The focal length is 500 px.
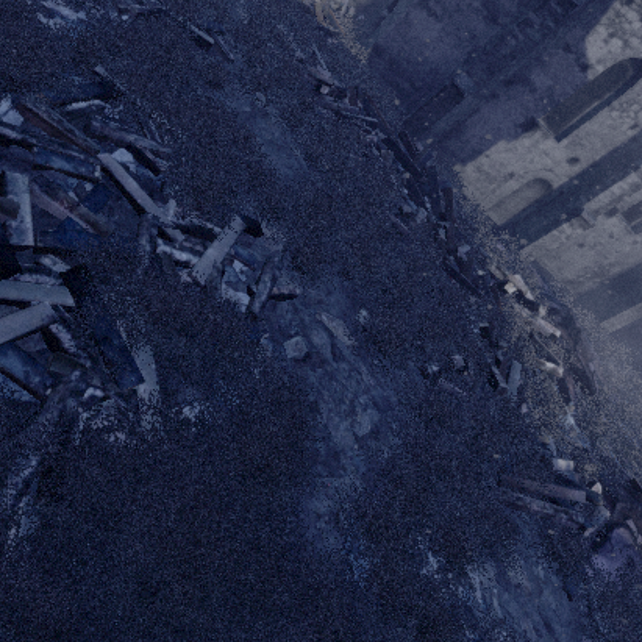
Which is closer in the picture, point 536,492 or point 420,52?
point 536,492

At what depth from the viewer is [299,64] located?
33.3 ft

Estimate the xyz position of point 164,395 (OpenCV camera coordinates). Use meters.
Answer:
(-1.45, 0.67, 4.59)

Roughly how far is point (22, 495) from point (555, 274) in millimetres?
17983

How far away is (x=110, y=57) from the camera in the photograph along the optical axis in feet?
20.2

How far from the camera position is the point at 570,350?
42.3 ft

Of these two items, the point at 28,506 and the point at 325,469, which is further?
the point at 325,469

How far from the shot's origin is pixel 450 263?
1084 cm

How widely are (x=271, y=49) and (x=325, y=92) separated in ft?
4.95

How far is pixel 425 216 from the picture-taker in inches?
465

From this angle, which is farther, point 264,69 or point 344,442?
point 264,69

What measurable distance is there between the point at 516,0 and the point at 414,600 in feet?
50.1

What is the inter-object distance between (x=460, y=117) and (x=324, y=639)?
516 inches

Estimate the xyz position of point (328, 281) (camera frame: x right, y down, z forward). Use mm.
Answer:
(82, -579, 7059)

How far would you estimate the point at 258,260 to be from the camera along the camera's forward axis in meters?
6.53

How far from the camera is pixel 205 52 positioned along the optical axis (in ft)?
28.1

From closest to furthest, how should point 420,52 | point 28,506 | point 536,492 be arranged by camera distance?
point 28,506, point 536,492, point 420,52

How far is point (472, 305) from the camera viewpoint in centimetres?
1061

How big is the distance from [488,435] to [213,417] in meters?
4.77

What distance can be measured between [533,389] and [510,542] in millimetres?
3599

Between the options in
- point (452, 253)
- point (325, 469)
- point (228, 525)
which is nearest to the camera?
point (228, 525)

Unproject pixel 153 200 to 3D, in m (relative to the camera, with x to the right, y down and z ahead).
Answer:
(-1.94, -1.40, 5.48)

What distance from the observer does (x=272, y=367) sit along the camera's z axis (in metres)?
5.30
